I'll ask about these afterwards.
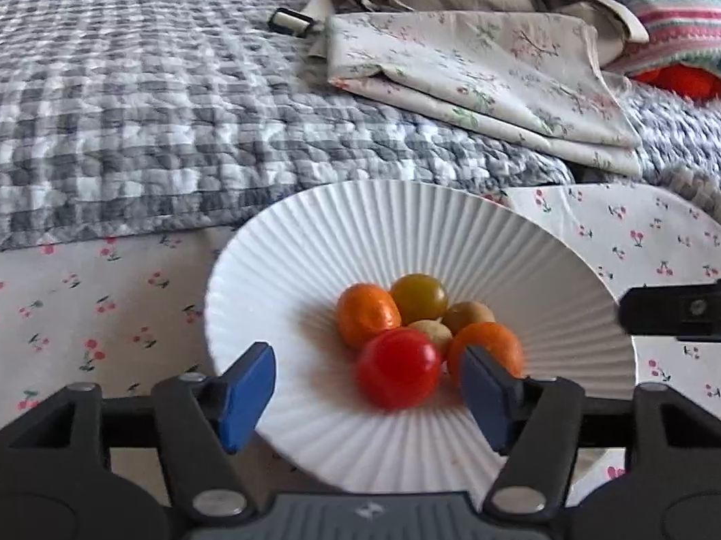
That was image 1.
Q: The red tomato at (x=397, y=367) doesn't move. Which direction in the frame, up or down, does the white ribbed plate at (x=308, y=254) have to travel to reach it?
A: down
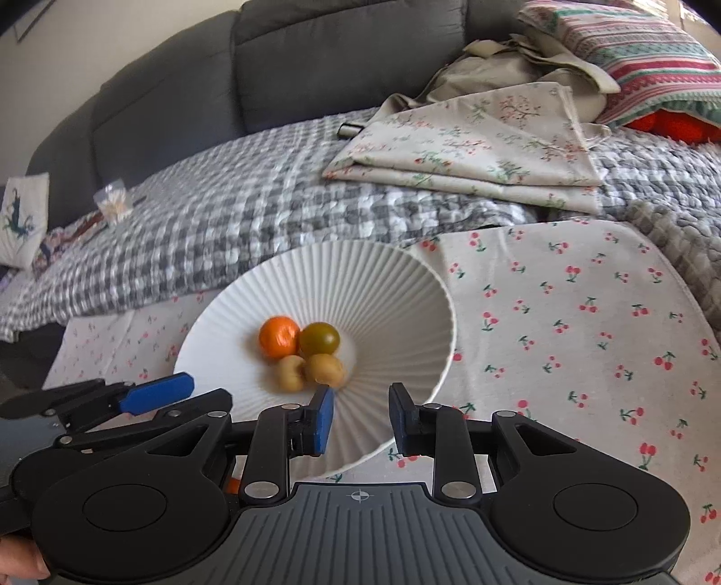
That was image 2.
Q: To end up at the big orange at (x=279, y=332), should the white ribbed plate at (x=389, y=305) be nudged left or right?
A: left
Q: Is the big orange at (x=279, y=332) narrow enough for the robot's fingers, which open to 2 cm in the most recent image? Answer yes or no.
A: No.
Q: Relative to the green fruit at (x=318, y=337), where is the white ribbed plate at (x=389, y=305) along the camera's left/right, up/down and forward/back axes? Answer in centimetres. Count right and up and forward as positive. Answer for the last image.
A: (5.2, 2.4, 0.8)
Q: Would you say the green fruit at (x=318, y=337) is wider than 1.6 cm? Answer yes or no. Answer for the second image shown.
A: Yes.
